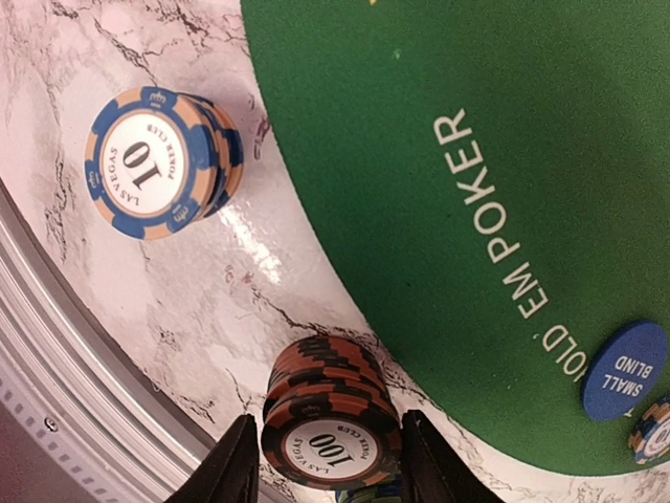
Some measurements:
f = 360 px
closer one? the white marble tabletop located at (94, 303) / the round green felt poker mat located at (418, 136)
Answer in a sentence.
Comparing the white marble tabletop located at (94, 303) with the round green felt poker mat located at (418, 136), the nearer to the camera is the round green felt poker mat.
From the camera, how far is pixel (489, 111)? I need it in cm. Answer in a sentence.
From where the picture was taken, pixel (489, 111) is about 9.1 centimeters away.
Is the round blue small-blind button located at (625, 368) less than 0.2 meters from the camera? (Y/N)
Y
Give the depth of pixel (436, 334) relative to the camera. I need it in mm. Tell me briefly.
The distance from the camera to pixel (436, 334) is 111 millimeters.
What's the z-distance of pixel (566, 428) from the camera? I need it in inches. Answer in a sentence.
In this image, the depth of pixel (566, 428) is roughly 4.7 inches.
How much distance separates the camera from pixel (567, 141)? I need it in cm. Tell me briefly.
The camera is separated from pixel (567, 141) by 9.0 centimeters.
